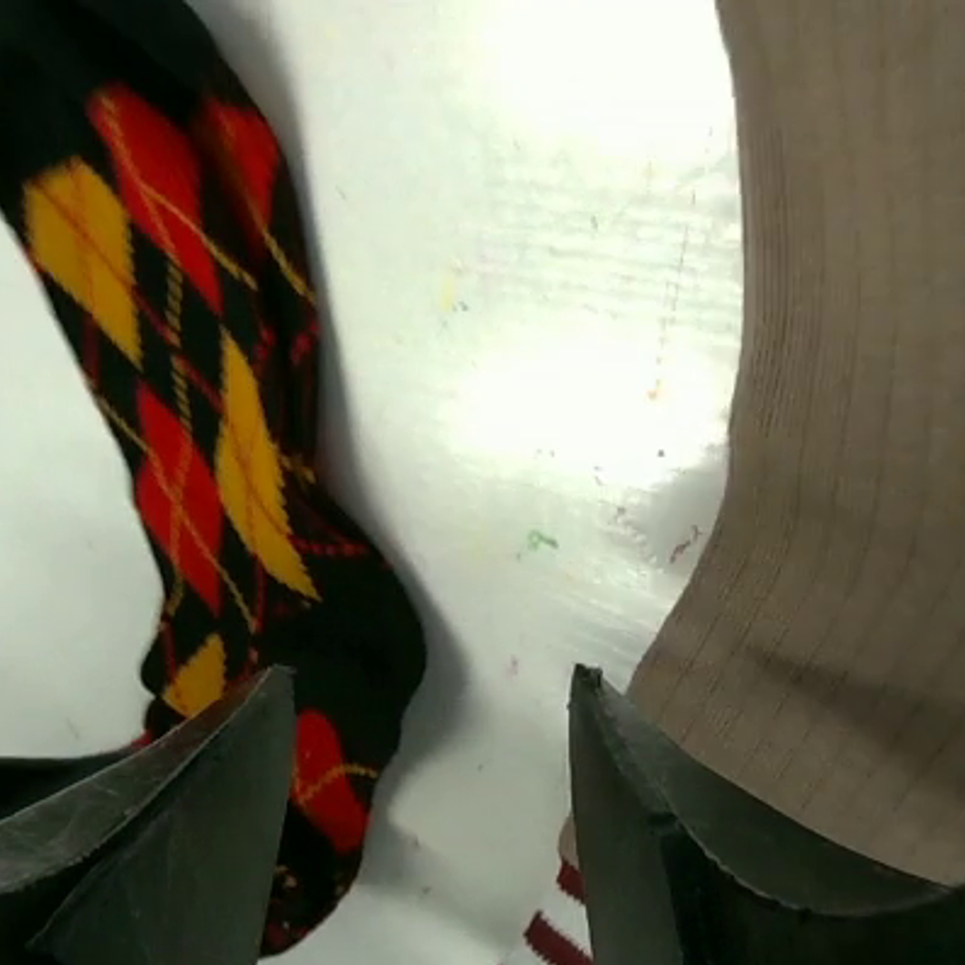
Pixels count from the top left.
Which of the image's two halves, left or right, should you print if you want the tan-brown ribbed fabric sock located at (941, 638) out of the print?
left

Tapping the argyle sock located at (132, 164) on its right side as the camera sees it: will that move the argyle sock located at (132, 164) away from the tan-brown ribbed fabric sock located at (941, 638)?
yes

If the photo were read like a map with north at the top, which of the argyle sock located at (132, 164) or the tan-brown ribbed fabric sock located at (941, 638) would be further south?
the tan-brown ribbed fabric sock

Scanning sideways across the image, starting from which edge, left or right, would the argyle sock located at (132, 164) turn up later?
right

